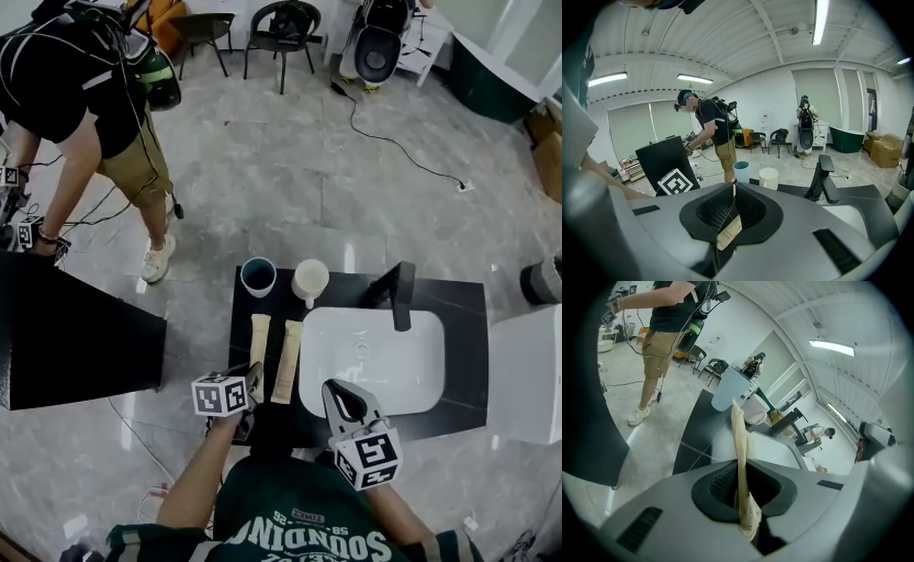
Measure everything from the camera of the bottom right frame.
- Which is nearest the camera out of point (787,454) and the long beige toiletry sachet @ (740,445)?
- the long beige toiletry sachet @ (740,445)
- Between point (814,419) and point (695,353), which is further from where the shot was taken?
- point (814,419)
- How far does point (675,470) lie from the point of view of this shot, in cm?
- about 9.6cm
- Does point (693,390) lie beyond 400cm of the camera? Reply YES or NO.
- NO
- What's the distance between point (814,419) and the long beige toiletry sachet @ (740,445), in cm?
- about 570.7cm
